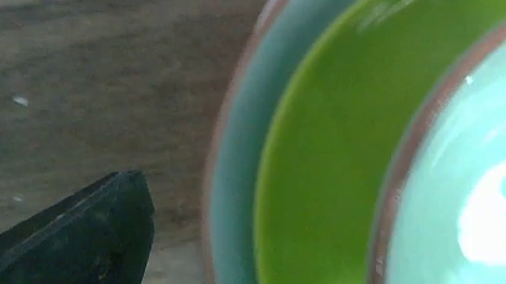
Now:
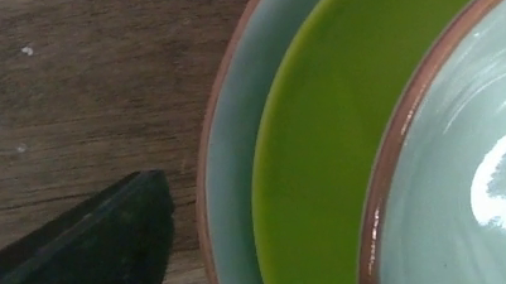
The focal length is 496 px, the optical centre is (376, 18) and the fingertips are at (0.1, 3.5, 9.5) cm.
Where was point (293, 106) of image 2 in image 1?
[290, 148]
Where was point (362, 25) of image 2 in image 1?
[354, 68]
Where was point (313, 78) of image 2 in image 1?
[309, 121]
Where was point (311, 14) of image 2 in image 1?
[304, 60]
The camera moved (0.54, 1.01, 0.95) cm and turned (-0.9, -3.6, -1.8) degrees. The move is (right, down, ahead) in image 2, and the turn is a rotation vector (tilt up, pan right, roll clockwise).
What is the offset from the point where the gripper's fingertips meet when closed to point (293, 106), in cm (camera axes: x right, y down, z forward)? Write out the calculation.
Same point in image 1: (290, 148)
Lens distortion: small
Without the rotation = (290, 148) rotated by (0.9, 3.6, 1.8) degrees = (318, 136)
Disparity in y = 136 - 106 = 30 px
Pixels from centre = 136 - 18 = 118 px
Depth = (focal length × move down - pixels from centre × move ahead) / disparity = (496 × 1.01 - 118 × 0.95) / 30 = (500.96 - 112.1) / 30 = 388.86 / 30 = 13.0 cm
Right of the camera = (x - centre x) × depth / focal length = (293 - 376) × 13.0 / 496 = -2.2 cm
Down from the camera = (y - centre y) × depth / focal length = (106 - 18) × 13.0 / 496 = 2.3 cm
Offset = (right, down, depth) - fingertips = (-2.2, 2.3, 13.0) - (0.1, 3.5, 9.5) = (-2.3, -1.2, 3.5) cm
Between the fingers? no
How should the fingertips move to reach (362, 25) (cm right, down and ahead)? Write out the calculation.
Same point in image 1: (354, 68)
Lens distortion: small
Without the rotation = (354, 68) rotated by (0.9, 3.6, 1.8) degrees = (384, 60)
Disparity in y = 60 - 25 = 35 px
Pixels from centre = 60 - 18 = 42 px
Depth = (focal length × move down - pixels from centre × move ahead) / disparity = (496 × 1.01 - 42 × 0.95) / 35 = (500.96 - 39.9) / 35 = 461.06 / 35 = 13.2 cm
Right of the camera = (x - centre x) × depth / focal length = (362 - 376) × 13.2 / 496 = -0.4 cm
Down from the camera = (y - centre y) × depth / focal length = (25 - 18) × 13.2 / 496 = 0.2 cm
Offset = (right, down, depth) - fingertips = (-0.4, 0.2, 13.2) - (0.1, 3.5, 9.5) = (-0.5, -3.3, 3.7) cm
Between the fingers? no
